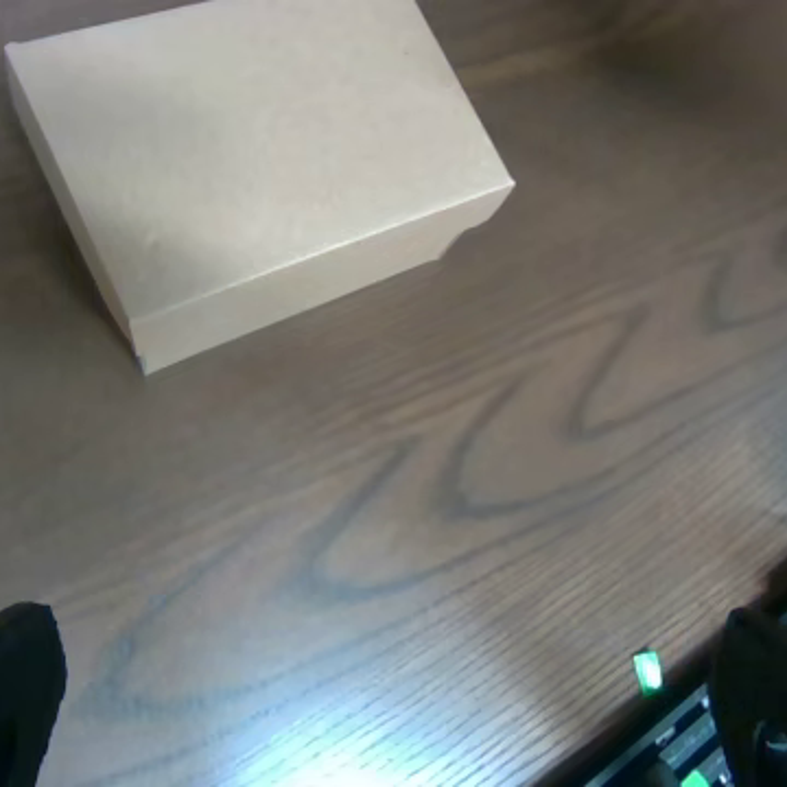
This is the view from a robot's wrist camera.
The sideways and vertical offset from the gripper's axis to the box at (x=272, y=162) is 0.049 meters to the left and 0.026 meters up.
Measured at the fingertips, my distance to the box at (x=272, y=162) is 0.266 meters.
